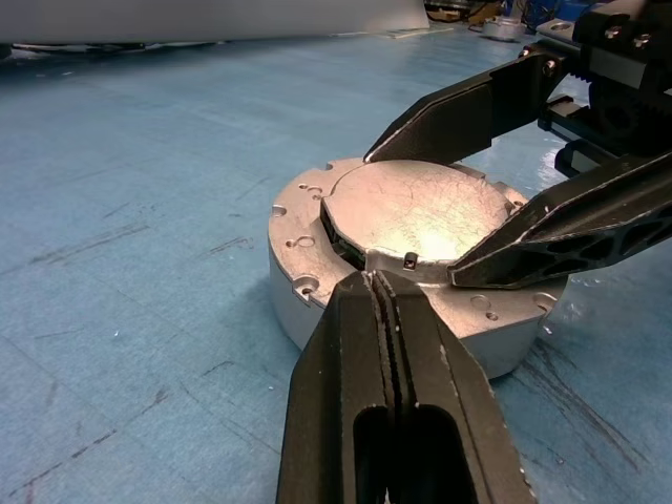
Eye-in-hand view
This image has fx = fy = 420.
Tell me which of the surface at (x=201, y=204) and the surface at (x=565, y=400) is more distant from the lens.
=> The surface at (x=201, y=204)
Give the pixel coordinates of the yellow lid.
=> Can't see any yellow lid
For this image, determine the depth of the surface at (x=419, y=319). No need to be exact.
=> 8 centimetres
